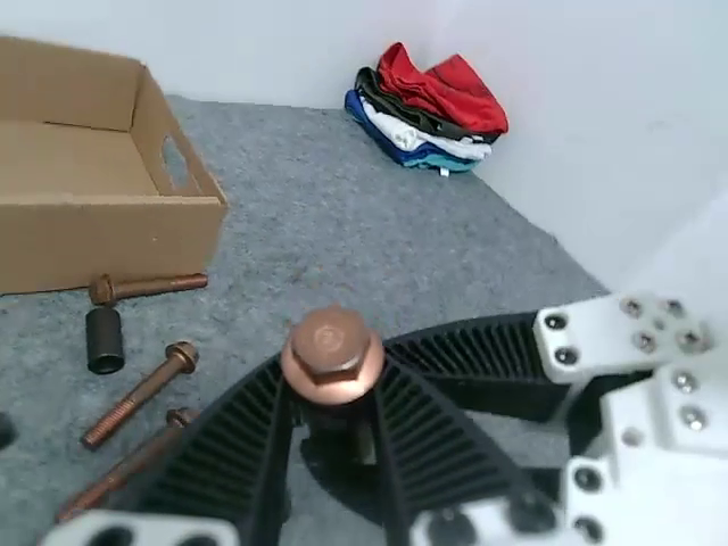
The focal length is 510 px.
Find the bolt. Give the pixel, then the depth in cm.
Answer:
(331, 347), 10.6 cm

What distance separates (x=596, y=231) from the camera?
652mm

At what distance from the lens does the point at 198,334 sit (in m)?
0.328

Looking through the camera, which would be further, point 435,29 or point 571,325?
point 435,29

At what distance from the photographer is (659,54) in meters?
0.562

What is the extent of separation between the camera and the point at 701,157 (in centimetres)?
55.3

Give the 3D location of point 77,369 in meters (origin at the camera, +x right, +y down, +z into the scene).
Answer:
(-0.153, 0.052, 0.278)

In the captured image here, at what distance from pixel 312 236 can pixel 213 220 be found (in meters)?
0.143

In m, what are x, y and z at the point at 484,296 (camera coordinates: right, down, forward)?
(0.123, 0.023, 0.515)

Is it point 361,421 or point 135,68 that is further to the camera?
point 135,68

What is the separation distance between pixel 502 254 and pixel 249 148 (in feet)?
1.007

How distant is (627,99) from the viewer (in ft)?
1.954

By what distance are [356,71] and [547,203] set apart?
1.025 ft

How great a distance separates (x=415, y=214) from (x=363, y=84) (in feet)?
0.716

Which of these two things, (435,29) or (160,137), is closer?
(160,137)

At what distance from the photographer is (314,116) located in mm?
659

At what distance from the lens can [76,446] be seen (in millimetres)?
250

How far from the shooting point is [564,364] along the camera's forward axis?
5.09 inches
